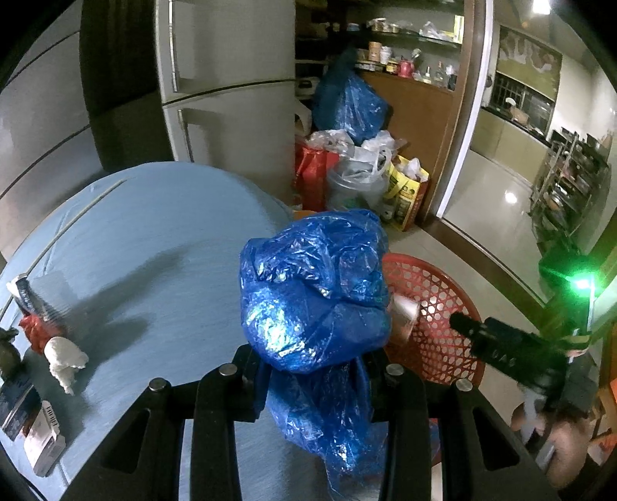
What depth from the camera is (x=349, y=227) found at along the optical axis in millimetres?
97

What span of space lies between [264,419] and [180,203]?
1.059 ft

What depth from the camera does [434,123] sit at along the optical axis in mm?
866

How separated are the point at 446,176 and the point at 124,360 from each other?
1406 millimetres

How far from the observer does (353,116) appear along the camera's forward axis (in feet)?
3.369

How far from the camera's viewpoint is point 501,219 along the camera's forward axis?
4.706 ft

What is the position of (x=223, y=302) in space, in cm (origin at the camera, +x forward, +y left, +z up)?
(21.1, 7.9, -3.6)

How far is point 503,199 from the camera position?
1.693 metres

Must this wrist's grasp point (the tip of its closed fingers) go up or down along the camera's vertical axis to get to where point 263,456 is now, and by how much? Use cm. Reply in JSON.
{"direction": "down", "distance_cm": 10.2}

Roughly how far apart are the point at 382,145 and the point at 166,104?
3.219 feet

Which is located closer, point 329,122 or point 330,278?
point 330,278

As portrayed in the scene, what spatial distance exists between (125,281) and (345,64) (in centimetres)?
135.5

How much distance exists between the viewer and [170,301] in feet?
0.683

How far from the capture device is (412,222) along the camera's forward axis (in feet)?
3.971

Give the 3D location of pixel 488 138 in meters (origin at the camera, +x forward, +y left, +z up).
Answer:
(2.228, -2.535, 1.756)

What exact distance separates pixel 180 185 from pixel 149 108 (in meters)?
1.073

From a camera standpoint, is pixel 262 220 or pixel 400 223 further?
pixel 400 223

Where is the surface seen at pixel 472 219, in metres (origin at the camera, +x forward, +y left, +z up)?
(1.370, -1.176, 0.312)

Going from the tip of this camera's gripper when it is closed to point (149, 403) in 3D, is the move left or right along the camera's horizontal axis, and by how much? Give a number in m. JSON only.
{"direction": "left", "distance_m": 0.049}

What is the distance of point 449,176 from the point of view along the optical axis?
3.579ft

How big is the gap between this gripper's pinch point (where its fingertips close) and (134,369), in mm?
170

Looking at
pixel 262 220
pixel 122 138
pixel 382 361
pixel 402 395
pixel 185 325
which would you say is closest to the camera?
pixel 402 395

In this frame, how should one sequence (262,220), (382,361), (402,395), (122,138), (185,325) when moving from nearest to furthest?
1. (402,395)
2. (382,361)
3. (185,325)
4. (262,220)
5. (122,138)

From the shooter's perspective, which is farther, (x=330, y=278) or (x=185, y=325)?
(x=185, y=325)

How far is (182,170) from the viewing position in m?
0.406

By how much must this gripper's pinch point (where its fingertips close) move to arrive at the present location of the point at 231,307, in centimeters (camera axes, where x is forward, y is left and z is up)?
(7.8, 7.0, -0.6)

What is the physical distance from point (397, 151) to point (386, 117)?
0.656ft
